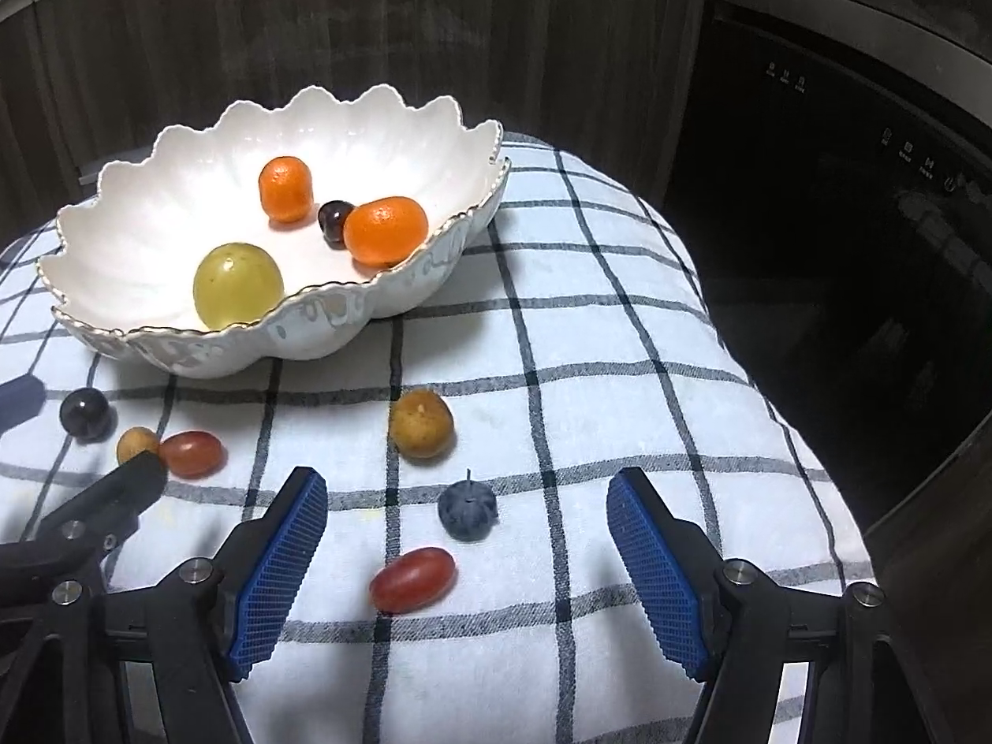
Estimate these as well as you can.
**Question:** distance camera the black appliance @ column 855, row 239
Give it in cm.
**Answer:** 35.7 cm

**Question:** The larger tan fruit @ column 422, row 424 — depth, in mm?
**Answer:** 179 mm

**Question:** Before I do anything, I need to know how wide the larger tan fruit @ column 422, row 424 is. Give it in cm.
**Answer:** 2.5 cm

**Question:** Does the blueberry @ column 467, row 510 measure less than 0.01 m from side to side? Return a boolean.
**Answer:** false

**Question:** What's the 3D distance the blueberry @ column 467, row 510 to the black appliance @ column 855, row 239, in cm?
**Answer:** 45.6 cm

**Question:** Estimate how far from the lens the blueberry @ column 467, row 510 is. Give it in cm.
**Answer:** 16.3 cm

